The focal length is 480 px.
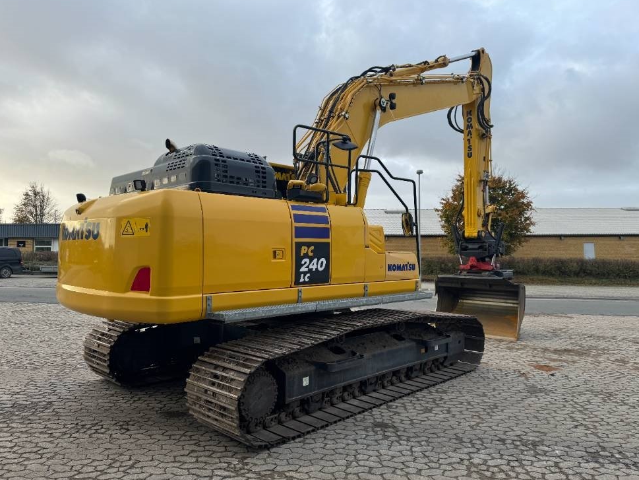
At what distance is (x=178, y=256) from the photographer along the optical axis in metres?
3.65

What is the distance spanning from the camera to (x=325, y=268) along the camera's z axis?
4.72 meters

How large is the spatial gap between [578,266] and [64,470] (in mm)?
27283

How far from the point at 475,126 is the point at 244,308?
6938 mm

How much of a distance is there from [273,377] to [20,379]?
11.9 feet

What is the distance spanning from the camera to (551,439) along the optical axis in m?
4.13

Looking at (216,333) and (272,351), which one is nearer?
(272,351)

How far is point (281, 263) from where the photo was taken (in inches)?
170

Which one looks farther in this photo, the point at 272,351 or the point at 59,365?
the point at 59,365

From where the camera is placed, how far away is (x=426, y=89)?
7.54m

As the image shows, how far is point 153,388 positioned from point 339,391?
2.20m

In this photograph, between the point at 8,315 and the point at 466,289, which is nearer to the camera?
the point at 466,289

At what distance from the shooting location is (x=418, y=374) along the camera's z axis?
6061 millimetres

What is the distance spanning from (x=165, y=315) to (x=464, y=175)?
24.6 feet

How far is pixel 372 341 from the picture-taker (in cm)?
548

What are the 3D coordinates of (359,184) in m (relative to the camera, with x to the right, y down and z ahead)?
(0.48, -0.67, 5.84)

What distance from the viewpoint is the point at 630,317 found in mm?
12234

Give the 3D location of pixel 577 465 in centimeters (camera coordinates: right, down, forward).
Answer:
(193, 169, 364)

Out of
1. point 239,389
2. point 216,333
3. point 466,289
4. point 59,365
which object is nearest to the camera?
point 239,389

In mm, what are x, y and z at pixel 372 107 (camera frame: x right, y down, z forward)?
(717, -1782, 6519)

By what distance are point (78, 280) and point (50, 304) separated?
10.9 meters

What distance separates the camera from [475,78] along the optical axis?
892 cm

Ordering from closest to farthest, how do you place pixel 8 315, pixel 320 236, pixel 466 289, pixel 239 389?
pixel 239 389
pixel 320 236
pixel 466 289
pixel 8 315
